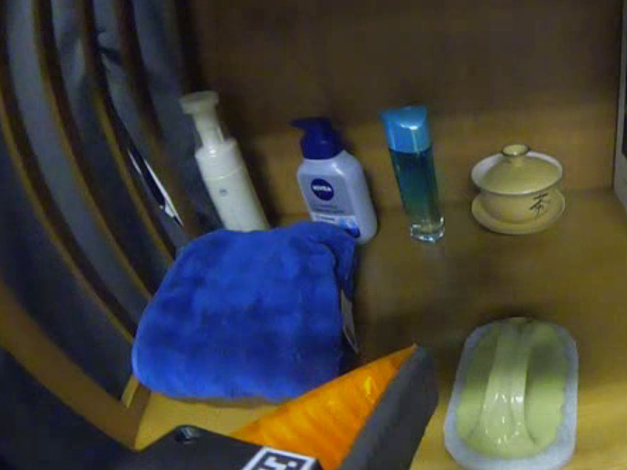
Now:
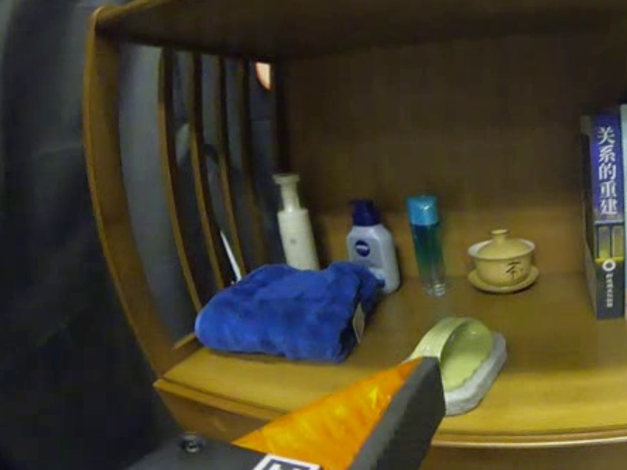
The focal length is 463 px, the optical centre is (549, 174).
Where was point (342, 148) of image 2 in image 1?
[274, 41]
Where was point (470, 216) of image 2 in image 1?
[465, 123]
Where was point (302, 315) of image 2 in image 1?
[275, 345]
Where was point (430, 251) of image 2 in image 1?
[421, 186]
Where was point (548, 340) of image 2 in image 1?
[615, 317]
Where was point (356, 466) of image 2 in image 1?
on the gripper
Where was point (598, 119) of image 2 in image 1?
out of view
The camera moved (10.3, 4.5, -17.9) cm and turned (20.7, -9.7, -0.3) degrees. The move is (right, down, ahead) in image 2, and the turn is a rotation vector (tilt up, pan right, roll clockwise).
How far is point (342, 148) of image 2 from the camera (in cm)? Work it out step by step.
Match in image 1: (274, 41)
Lens distortion: too large to triangulate
Depth by eye ≈ 61.9 cm
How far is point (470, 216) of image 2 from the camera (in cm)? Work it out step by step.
Match in image 1: (465, 123)
Lens distortion: too large to triangulate
Depth by eye ≈ 63.6 cm
